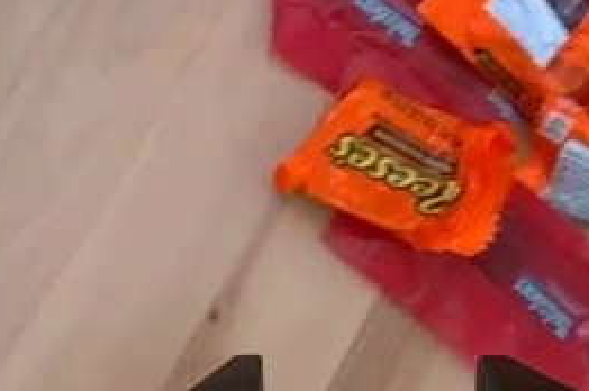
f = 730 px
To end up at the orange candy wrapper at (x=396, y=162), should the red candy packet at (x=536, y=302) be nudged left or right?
Left.

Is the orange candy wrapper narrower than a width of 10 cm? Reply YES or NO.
YES.

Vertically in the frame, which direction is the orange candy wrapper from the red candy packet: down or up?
Up.

